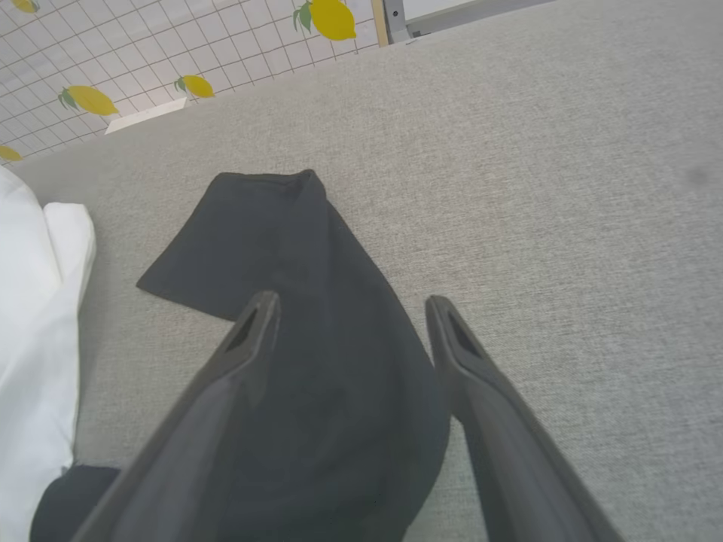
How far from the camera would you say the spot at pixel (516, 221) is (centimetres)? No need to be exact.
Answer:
around 20 centimetres
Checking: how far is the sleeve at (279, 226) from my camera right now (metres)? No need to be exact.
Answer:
around 0.23 metres
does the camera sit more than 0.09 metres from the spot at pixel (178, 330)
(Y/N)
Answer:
Y
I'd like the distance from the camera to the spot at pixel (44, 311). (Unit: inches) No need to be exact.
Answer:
around 8 inches
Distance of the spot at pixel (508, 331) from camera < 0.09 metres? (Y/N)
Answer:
N
